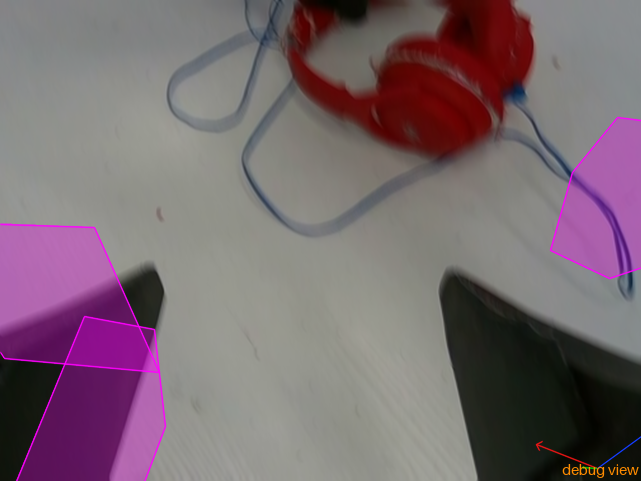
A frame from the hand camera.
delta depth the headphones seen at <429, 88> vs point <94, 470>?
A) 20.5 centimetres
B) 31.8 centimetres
A

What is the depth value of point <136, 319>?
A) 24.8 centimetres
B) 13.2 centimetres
B

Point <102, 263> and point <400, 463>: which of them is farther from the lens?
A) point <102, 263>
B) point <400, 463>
A

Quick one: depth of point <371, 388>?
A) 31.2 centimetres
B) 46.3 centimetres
A

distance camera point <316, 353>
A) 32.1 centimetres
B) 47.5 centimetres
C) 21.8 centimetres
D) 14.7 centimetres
A

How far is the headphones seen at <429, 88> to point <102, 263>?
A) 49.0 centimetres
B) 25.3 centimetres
B

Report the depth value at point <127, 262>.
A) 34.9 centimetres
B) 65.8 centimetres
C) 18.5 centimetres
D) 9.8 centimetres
A

